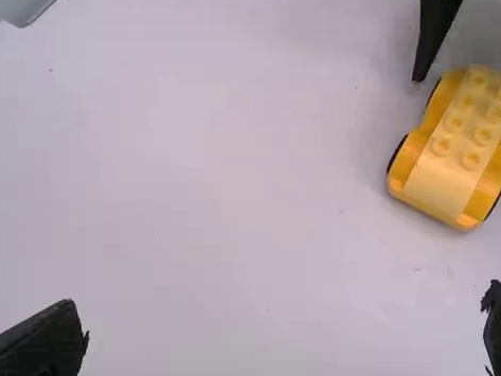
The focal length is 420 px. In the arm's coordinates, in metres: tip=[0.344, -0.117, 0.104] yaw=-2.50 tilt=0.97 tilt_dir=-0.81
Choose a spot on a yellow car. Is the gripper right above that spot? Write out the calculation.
Yellow car: at (447, 169)
Spot straight below the gripper: (329, 361)
Gap right in the image: about 0.068 m
Gap up in the image: about 0.085 m
Image right, in the arm's axes = (cos(yaw), sin(yaw)) = (cos(-2.50), sin(-2.50)) = (-0.801, -0.598)
Image up, in the arm's axes = (-sin(yaw), cos(yaw)) = (0.598, -0.801)
Move = gap right * image right + gap up * image up = 0.068 * (-0.801, -0.598) + 0.085 * (0.598, -0.801) = (-0.004, -0.109) m
Goal = tip + move = (0.344, -0.117) + (-0.004, -0.109) = (0.340, -0.226) m
Length of the move = sqrt((-0.004)^2 + (-0.109)^2) = 0.109 m
Lined up (within 0.02 m)? 0.109 >= 0.02, so no
